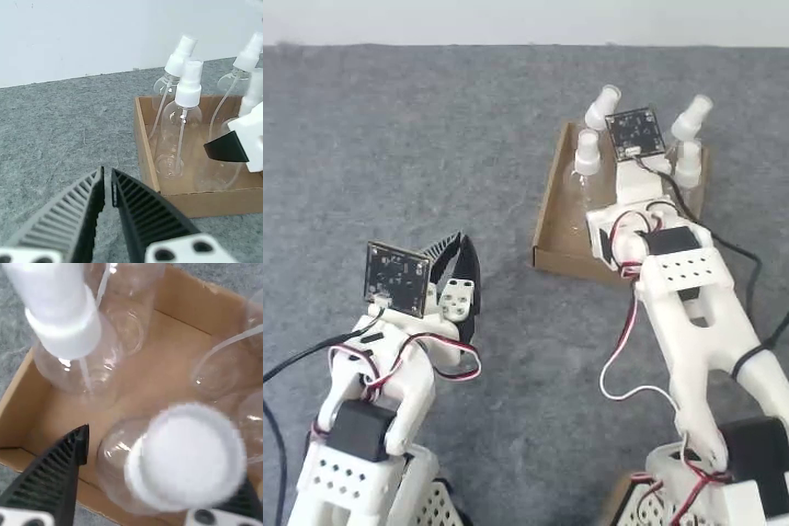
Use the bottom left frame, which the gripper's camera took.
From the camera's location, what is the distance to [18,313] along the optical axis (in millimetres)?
207

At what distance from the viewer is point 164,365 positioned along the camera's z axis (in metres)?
0.200

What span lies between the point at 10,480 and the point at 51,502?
4.53 inches

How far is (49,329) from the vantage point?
0.076 metres

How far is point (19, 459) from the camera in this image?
0.491ft

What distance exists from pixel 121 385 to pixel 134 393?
0.038ft

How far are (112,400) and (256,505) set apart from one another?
0.127m

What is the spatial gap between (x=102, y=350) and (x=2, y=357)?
5.29 inches

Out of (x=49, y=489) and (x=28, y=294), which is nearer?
(x=28, y=294)

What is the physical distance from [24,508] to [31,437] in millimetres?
110

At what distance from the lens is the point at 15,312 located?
20.7cm

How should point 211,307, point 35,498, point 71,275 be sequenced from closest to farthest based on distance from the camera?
point 71,275 < point 35,498 < point 211,307

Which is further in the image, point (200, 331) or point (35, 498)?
point (200, 331)

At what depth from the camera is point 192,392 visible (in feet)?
0.645

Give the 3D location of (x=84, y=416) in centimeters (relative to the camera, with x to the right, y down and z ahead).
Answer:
(-3.6, 1.7, 18.8)

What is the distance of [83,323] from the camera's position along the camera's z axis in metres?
0.077

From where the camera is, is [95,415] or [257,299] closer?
[257,299]

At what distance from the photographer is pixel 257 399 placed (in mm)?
101

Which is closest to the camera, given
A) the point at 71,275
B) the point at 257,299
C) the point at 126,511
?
the point at 71,275

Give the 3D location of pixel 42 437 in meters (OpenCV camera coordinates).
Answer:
(-0.067, 0.032, 0.182)

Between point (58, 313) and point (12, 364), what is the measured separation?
14.5 centimetres

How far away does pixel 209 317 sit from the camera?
0.190m

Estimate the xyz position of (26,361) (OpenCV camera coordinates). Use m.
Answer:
(-0.062, -0.019, 0.143)
